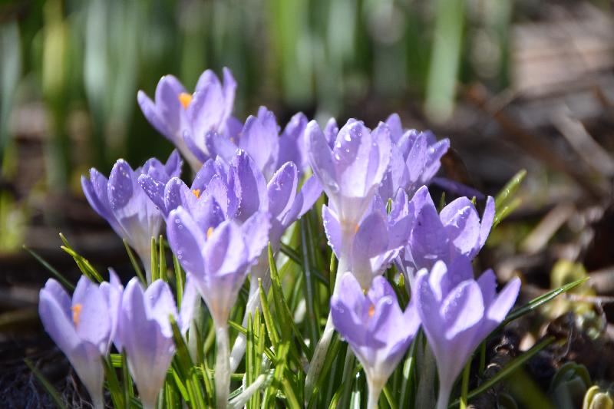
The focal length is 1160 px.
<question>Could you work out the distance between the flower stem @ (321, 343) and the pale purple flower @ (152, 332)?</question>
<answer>6.8 cm</answer>
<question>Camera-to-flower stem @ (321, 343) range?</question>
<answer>41.2 cm</answer>
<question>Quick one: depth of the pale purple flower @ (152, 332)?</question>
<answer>37.4 cm</answer>
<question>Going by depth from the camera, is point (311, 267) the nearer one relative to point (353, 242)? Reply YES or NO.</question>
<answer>NO</answer>
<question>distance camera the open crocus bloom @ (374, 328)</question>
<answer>37.0 cm</answer>
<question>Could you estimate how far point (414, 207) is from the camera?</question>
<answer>39.8 cm</answer>
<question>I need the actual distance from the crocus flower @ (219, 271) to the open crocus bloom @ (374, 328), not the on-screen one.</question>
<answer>5.3 cm</answer>
